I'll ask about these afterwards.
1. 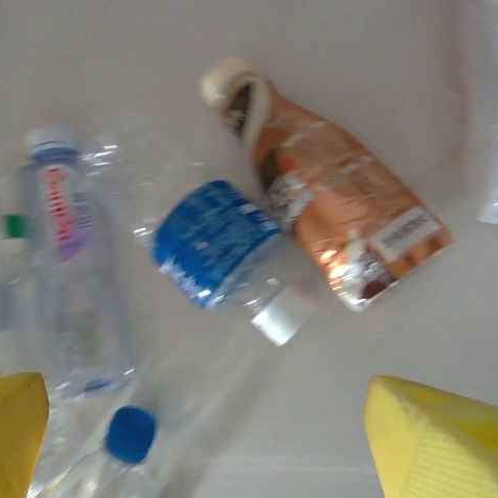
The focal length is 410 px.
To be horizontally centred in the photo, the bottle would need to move right.
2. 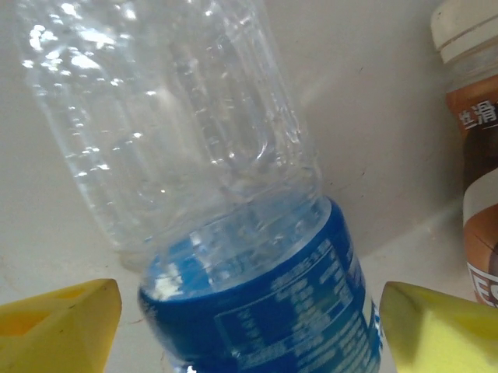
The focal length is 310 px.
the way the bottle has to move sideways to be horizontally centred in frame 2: right.
